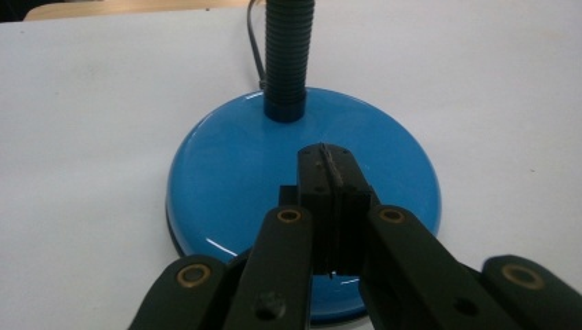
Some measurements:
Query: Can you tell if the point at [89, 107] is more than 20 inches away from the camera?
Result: no
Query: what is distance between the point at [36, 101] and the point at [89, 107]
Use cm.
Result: 4.0
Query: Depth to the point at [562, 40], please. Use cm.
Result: 31.3
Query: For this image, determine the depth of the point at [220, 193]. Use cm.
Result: 13.5
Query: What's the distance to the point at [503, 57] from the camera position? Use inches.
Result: 11.2
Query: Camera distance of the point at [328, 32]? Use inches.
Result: 11.9
